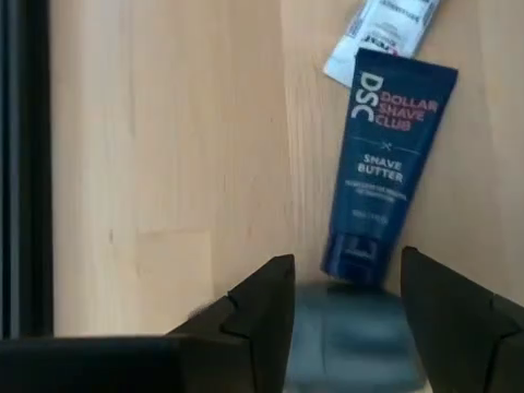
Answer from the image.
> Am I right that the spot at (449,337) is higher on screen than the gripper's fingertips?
no
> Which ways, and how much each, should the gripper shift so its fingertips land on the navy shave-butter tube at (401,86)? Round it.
3 centimeters to the right, 5 centimeters up, 6 centimeters forward
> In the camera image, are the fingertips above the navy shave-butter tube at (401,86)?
no
